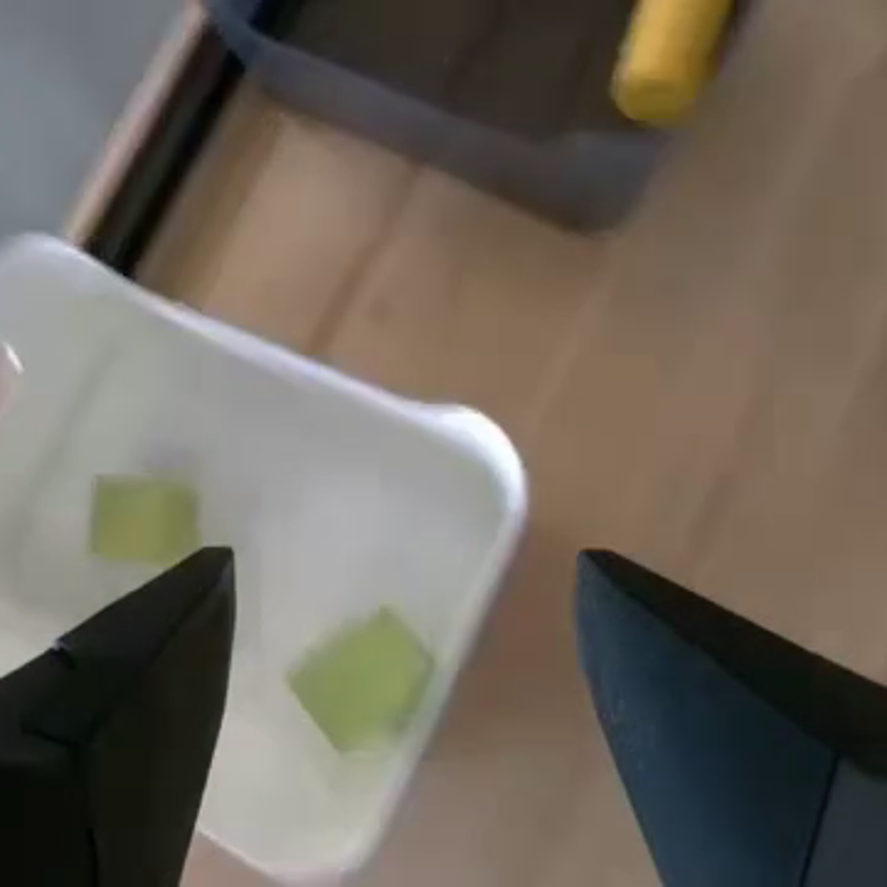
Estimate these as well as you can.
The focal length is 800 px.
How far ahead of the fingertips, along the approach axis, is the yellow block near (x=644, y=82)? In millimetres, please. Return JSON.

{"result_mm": 211}

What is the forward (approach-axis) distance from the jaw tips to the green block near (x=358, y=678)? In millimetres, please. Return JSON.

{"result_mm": 100}

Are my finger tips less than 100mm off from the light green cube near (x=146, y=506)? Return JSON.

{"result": false}

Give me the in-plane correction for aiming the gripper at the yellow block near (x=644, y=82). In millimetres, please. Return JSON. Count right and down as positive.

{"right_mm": 94, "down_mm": -82}

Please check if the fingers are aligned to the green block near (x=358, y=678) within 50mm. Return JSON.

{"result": false}

